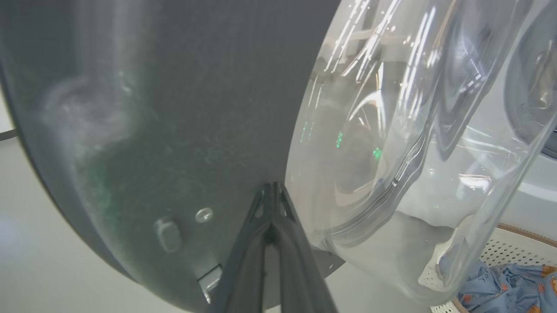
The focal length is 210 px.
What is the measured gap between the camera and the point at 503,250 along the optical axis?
0.43 metres

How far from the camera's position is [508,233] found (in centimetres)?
41.7

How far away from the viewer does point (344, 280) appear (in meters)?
0.50

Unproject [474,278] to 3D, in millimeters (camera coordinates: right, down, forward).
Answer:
(385, 251, 397)

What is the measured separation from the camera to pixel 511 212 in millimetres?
406

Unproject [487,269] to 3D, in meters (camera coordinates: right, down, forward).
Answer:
(0.412, 0.236, 0.398)

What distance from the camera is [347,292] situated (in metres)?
0.48

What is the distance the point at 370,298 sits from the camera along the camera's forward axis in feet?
1.52

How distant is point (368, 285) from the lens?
48.2 centimetres

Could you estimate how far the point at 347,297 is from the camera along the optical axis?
0.47 meters

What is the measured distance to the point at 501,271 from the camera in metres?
0.39
